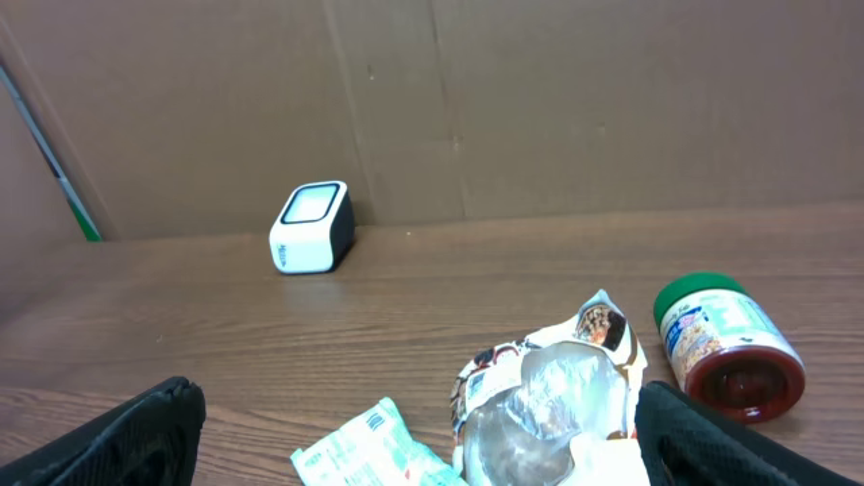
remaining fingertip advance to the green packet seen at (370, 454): 13 cm
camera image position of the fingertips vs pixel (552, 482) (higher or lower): higher
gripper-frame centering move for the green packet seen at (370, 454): left: 4 cm, then down: 17 cm
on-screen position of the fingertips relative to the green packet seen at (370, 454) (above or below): above
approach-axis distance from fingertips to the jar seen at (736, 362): 13 cm
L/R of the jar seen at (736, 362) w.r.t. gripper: right
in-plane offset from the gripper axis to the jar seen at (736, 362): right: 18 cm, then down: 10 cm
